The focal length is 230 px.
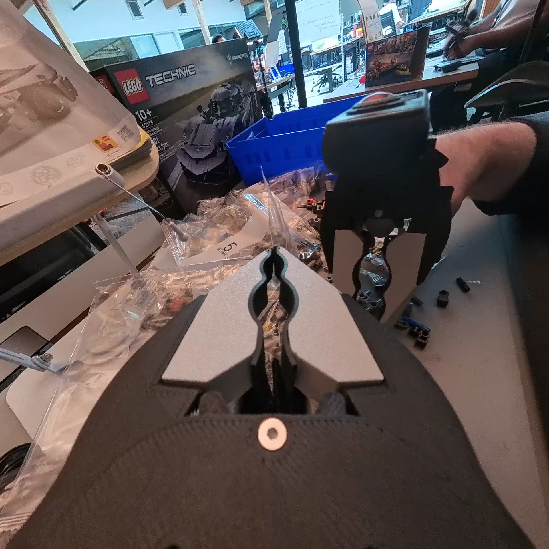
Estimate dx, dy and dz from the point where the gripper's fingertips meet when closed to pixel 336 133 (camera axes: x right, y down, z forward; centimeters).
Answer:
(2.8, -4.7, -4.9)

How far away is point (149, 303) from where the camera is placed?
297 millimetres

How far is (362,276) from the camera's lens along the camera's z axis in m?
0.28

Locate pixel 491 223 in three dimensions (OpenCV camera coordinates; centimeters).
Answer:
(27.2, -6.4, 28.9)

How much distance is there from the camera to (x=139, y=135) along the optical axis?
0.23 meters

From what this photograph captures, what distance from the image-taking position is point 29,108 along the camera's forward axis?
20.5 cm

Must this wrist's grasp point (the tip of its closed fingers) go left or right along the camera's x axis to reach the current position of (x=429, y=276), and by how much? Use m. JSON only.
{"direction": "right", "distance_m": 0.171}

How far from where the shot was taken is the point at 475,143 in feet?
0.63

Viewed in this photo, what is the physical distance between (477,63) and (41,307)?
1.91 m

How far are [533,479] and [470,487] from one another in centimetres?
16.6

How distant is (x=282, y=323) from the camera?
0.802 feet

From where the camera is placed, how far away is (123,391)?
0.201 ft

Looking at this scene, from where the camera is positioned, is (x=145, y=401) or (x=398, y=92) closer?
(x=145, y=401)

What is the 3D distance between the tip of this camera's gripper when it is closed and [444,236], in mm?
121

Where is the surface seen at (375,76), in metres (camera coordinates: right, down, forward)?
(0.572, -1.127, 1.311)

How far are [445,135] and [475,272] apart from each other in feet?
0.47

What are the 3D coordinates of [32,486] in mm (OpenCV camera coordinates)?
(-176, 154, 168)

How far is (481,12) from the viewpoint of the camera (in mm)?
2423

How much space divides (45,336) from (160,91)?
0.44 metres

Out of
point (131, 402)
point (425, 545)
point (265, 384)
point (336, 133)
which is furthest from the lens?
point (265, 384)

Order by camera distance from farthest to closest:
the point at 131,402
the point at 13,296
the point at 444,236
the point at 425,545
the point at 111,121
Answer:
1. the point at 13,296
2. the point at 111,121
3. the point at 444,236
4. the point at 131,402
5. the point at 425,545

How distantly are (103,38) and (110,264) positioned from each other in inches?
290.08

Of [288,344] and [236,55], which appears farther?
[236,55]

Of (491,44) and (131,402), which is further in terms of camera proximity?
(491,44)

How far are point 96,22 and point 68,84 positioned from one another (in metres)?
7.53

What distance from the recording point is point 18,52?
21.4cm

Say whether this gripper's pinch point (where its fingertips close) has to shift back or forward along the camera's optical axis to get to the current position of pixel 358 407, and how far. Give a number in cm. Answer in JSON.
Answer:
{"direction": "back", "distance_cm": 9.4}
